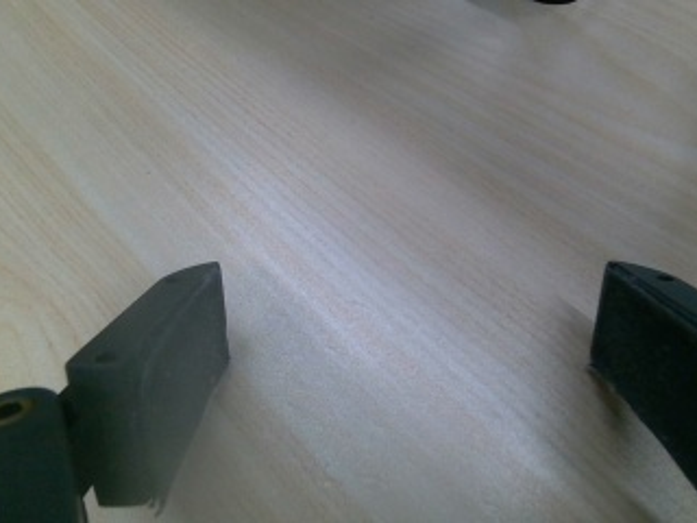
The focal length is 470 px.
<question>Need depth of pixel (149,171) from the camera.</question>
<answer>around 13.1 cm</answer>
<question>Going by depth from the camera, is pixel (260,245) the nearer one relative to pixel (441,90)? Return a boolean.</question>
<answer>true</answer>
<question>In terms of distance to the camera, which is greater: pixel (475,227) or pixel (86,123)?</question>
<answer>pixel (86,123)</answer>
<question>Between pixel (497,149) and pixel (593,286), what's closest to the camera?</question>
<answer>pixel (593,286)</answer>
